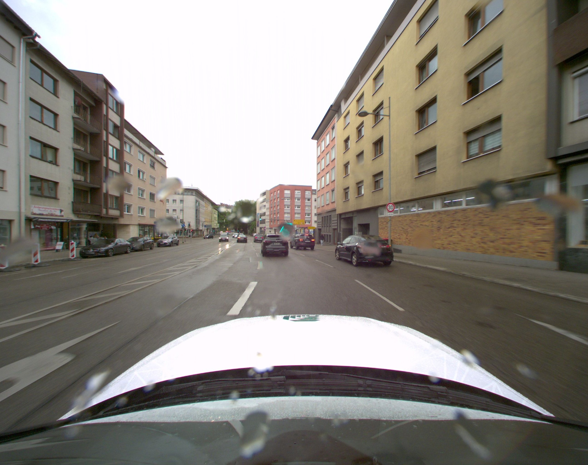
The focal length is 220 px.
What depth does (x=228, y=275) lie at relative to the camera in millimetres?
8218

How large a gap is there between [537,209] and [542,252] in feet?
5.04

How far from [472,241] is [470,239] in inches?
5.7

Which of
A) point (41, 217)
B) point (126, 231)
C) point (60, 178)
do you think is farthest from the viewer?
point (126, 231)

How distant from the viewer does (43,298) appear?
5.56 metres

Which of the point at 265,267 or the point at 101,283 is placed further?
the point at 265,267

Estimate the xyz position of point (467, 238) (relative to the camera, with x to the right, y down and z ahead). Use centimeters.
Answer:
(833, 34, 1081)

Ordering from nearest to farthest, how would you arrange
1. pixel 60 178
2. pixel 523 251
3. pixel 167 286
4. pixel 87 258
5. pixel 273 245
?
pixel 167 286 < pixel 523 251 < pixel 273 245 < pixel 87 258 < pixel 60 178

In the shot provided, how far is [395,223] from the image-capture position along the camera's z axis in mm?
16472

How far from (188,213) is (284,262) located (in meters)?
66.1

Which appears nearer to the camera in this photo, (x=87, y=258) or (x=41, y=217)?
(x=87, y=258)

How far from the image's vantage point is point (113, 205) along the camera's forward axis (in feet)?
88.8

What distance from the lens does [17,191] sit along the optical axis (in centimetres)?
1564

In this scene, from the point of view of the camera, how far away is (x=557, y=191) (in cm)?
752

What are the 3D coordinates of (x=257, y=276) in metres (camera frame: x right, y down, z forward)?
(-1.47, 1.61, 7.95)

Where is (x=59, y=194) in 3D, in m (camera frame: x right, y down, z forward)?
(-21.01, -3.23, 19.37)

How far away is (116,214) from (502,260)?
36.0 metres

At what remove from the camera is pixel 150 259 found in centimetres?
1440

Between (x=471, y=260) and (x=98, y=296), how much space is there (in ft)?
46.7

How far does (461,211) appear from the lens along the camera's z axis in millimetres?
11112

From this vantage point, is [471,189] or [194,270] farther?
[471,189]

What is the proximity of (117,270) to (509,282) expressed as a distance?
14550 mm

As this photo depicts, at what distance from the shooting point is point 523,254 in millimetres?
8553
